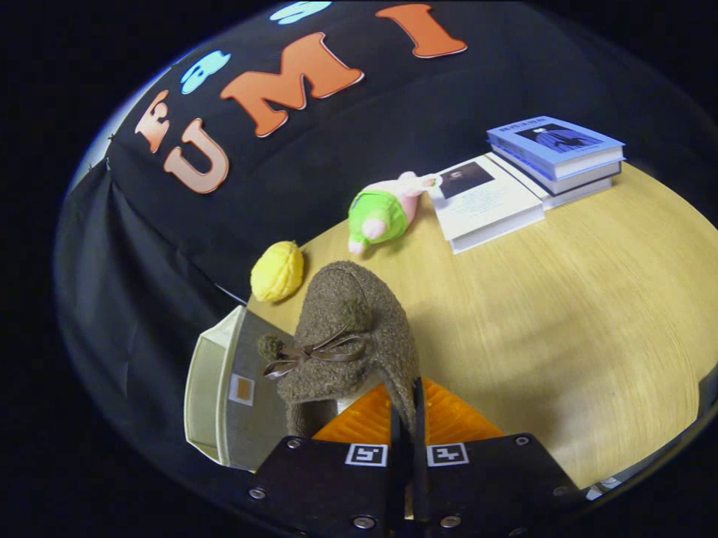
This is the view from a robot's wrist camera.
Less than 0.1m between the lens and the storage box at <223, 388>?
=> no
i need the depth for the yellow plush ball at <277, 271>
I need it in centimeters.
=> 57.0cm
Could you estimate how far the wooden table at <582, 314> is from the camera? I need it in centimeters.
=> 18.2cm
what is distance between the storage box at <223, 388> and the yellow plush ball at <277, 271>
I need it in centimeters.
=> 39.1cm
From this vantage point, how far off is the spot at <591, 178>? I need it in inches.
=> 8.8in
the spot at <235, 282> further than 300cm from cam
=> no
